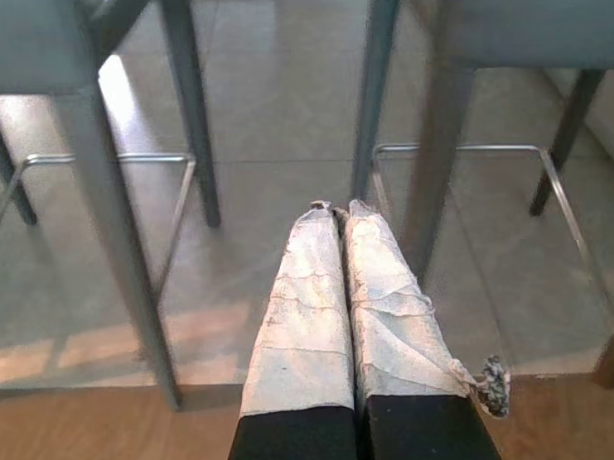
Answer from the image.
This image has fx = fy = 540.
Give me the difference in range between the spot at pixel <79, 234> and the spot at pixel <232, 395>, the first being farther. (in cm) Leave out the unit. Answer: 25.1
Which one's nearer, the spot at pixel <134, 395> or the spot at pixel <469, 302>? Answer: spot at pixel <134, 395>
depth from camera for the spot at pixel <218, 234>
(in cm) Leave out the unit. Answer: 110.8
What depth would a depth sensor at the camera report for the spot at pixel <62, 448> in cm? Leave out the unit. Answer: 75.9
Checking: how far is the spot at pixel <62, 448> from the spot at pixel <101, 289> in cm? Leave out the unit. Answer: 31.0
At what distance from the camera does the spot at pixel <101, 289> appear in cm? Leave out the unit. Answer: 98.5
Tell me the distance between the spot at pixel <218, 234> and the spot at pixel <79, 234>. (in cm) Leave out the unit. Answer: 28.7
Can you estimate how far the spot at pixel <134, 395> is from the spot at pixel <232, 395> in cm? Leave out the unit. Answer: 15.5
